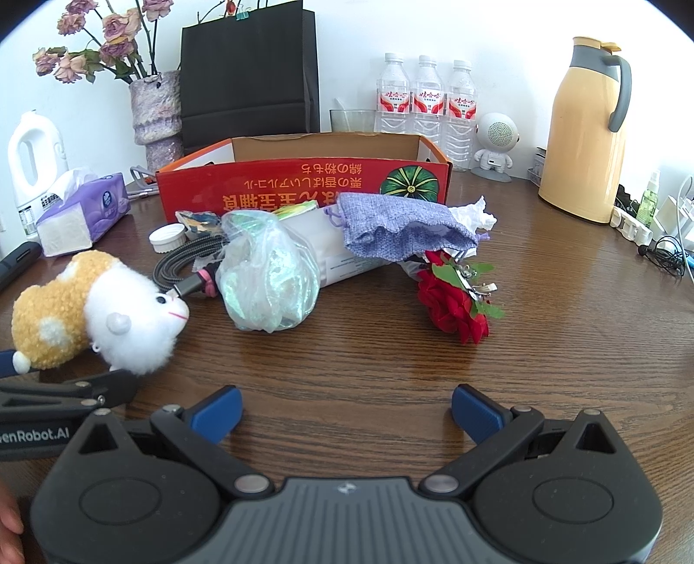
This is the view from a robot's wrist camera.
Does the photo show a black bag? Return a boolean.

True

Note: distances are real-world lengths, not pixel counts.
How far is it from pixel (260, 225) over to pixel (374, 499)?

5.8 inches

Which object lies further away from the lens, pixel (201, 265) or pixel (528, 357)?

Pixel (201, 265)

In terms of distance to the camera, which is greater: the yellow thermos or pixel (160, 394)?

The yellow thermos

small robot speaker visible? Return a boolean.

True

